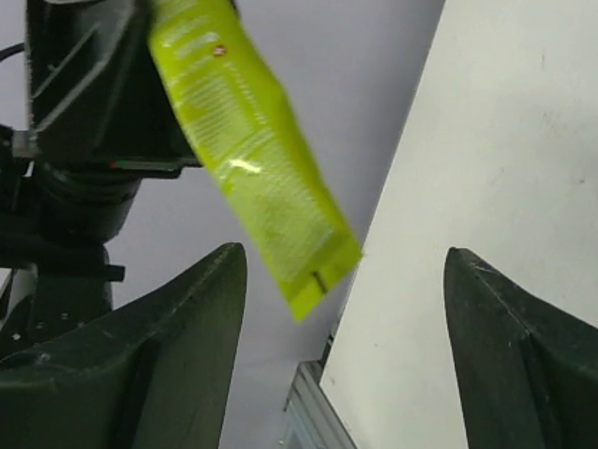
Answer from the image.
What's the range from the camera to the spot at pixel (125, 12)?
a) 14.9 in
b) 7.1 in
b)
What's the 3D distance the spot at pixel (114, 267) to the spot at pixel (428, 312)?
a) 7.6 in
b) 14.9 in
b)
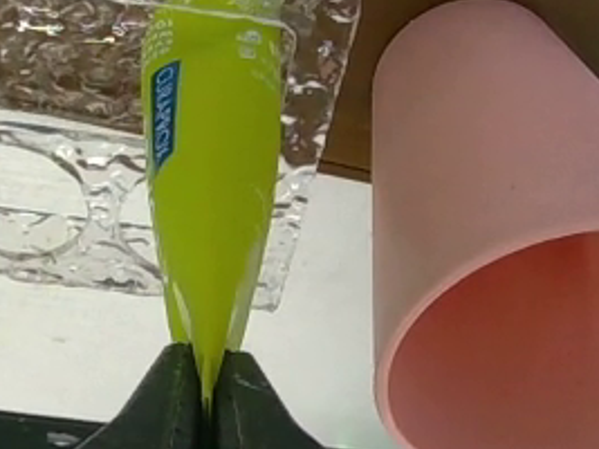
What's the range from the camera to the spot at pixel (582, 48)?
a) 11.5 in
b) 8.1 in
a)
What's the 3D distance the spot at pixel (582, 48) to the spot at pixel (292, 295)?
a) 3.6 in
b) 6.4 in
c) 11.3 in
b)
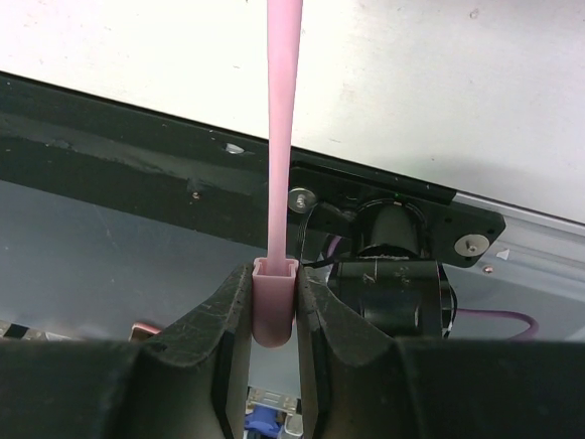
What's the range from the camera to the spot at pixel (203, 290)?
a) 4.5 in
b) 20.2 in
c) 9.5 in
d) 43.1 in
b)
What's the 3D distance the spot at pixel (299, 276) to the spot at pixel (6, 246)?
a) 12.9 in
b) 36.4 in
c) 21.6 in
c)
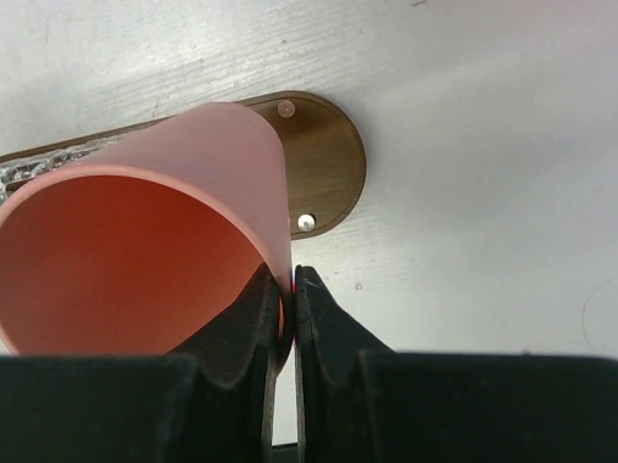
What's the range from the camera to the spot at pixel (68, 260)?
a) 6.2 in
b) 19.9 in
c) 11.1 in
a)
What's the 3D distance the spot at pixel (393, 45) to the spot at pixel (45, 274)?
a) 22.2 in
b) 14.9 in
c) 10.1 in
c)
